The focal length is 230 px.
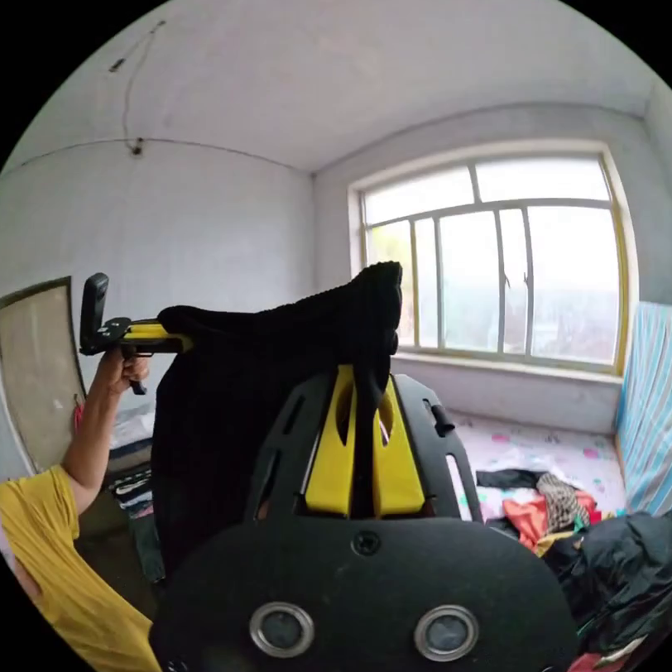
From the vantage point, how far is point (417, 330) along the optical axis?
230.3cm

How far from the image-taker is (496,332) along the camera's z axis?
177.0 centimetres

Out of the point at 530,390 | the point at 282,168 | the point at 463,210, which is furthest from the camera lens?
the point at 282,168

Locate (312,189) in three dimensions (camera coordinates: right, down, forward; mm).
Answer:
(-327, -1877, 2668)

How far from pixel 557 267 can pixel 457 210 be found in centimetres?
104.0

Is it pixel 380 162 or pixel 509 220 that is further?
pixel 380 162

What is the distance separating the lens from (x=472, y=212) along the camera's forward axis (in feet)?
5.749

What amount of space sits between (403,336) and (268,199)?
2089 mm

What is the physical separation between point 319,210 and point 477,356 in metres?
2.447

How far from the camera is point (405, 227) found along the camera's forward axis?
7.373 ft

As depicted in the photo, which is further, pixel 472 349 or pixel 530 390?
pixel 472 349

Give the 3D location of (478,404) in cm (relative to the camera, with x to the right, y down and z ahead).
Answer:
(124.0, 57.0, 171.1)

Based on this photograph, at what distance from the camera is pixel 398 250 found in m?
2.342

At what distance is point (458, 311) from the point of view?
199.6cm

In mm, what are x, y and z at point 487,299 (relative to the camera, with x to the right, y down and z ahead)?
(1340, -363, 1799)

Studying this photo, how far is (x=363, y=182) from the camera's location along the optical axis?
2.323 meters

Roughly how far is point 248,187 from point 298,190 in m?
0.669

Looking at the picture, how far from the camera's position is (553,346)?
1.409m

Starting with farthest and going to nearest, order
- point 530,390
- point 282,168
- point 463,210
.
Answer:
point 282,168 → point 463,210 → point 530,390

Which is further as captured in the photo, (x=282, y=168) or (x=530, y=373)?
(x=282, y=168)

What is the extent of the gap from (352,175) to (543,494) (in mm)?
3217

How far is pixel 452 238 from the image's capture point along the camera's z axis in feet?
6.349

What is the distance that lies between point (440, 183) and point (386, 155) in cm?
65.4
